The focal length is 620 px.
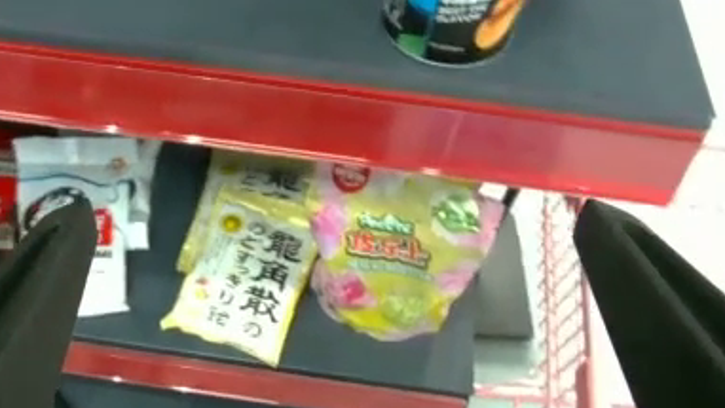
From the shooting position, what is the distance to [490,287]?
4.205 ft

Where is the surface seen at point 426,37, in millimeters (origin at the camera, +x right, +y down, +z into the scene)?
(28, -77, 299)

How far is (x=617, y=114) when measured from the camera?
1.020 feet

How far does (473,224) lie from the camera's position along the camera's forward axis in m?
0.558

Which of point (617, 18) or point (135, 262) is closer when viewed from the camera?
point (617, 18)

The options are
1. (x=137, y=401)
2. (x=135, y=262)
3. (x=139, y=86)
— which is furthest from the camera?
(x=137, y=401)

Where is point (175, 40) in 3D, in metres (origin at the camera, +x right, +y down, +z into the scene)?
(-0.092, -0.080, 0.299)

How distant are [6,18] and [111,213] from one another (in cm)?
40.1

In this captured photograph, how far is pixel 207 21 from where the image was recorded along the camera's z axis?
1.019ft

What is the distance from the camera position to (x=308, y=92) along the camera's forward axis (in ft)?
0.991

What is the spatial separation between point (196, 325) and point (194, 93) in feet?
1.291

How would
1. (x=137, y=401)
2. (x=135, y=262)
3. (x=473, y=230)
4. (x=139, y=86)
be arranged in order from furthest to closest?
(x=137, y=401) → (x=135, y=262) → (x=473, y=230) → (x=139, y=86)

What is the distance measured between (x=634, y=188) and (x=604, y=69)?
0.062 m

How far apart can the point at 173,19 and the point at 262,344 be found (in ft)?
1.345

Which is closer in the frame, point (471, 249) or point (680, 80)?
point (680, 80)

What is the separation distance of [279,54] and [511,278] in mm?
1088

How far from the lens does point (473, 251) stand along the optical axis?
567 mm

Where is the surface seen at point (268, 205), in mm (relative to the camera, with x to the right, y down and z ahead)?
(-112, 3, 723)

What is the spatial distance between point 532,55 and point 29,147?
59.6 centimetres

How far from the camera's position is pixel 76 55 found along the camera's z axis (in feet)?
0.972

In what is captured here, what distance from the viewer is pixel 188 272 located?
67.7 cm

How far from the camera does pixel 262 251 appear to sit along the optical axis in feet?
2.260

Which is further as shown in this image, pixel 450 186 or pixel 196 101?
pixel 450 186
